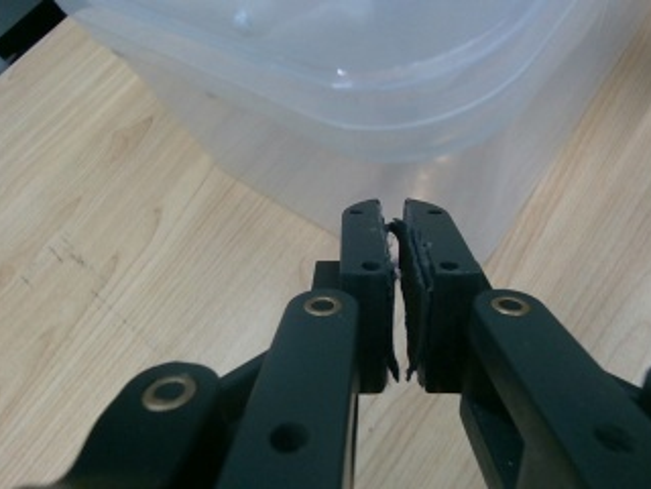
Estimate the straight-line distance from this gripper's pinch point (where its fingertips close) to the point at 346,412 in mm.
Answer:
61

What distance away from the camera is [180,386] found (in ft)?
0.208

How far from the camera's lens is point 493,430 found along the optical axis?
71 mm

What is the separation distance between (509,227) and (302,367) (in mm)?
148

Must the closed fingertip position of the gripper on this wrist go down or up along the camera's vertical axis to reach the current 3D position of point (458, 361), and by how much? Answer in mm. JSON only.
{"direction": "down", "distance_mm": 21}

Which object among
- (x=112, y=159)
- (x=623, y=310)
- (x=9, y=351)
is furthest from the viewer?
(x=112, y=159)

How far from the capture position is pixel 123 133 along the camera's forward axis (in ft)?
0.962

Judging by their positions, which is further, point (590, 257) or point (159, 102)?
point (159, 102)

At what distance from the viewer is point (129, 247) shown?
0.804 ft

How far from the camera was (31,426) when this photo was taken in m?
0.211

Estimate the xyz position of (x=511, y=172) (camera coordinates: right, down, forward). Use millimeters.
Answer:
(85, -33, 195)

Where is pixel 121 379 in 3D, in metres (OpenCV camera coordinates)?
(-0.093, 0.062, 0.208)

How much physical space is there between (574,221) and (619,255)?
2.2cm

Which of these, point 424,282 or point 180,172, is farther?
point 180,172

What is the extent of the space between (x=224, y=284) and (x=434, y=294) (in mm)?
150

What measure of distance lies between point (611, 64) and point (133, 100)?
287 mm

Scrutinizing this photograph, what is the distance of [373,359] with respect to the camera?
8.6 centimetres

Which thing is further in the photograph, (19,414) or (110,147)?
(110,147)

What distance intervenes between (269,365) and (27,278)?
0.818 ft

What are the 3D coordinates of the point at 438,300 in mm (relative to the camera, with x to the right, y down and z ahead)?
(21, 11, 82)

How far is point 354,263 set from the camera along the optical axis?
87 mm

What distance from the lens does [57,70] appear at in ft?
1.164

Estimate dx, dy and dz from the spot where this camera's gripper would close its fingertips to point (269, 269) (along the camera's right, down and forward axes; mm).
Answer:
(-45, 10, 100)

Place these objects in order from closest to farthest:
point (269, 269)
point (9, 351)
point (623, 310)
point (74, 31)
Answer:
1. point (623, 310)
2. point (269, 269)
3. point (9, 351)
4. point (74, 31)

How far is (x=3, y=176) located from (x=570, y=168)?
0.344 meters

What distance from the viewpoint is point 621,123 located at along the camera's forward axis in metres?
0.189

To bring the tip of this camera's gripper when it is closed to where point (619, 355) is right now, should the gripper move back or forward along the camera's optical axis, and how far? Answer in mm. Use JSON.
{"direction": "forward", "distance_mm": 38}
